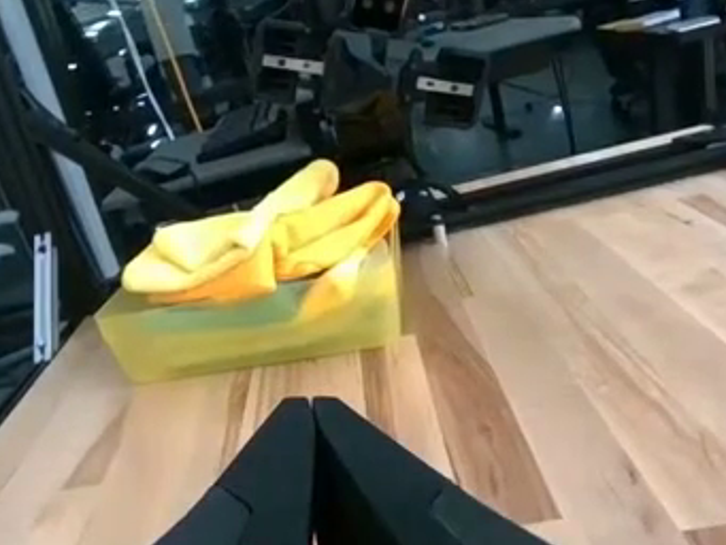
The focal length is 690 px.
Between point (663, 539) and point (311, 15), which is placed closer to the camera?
point (663, 539)

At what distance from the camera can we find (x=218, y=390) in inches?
20.79

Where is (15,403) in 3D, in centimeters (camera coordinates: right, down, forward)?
(-31.6, 11.9, 58.4)

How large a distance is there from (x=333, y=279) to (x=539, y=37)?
266mm

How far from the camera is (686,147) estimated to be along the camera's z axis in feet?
2.670

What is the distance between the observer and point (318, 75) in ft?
1.857

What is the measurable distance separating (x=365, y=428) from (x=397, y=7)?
538 mm

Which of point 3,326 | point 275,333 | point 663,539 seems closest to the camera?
point 663,539

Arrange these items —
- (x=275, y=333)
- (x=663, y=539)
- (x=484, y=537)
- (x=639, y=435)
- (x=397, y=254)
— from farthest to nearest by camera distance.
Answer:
1. (x=397, y=254)
2. (x=275, y=333)
3. (x=639, y=435)
4. (x=663, y=539)
5. (x=484, y=537)

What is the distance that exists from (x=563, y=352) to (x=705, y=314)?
9.8cm

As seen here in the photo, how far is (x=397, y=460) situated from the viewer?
8.1cm

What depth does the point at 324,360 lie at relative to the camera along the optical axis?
0.545 metres

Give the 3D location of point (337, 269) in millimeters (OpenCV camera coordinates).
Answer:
(-21, -2, 535)

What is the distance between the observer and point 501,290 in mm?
600

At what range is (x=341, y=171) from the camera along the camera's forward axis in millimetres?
731

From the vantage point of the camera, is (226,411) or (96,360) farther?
(96,360)

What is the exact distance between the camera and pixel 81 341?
0.695 meters

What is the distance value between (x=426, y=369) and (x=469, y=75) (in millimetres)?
247

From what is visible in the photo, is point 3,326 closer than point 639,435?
No

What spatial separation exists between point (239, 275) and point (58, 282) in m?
0.338

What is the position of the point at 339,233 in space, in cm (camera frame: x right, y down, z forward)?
(-2.1, -3.2, 57.2)

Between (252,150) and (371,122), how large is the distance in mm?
522

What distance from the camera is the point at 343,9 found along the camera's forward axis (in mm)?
571
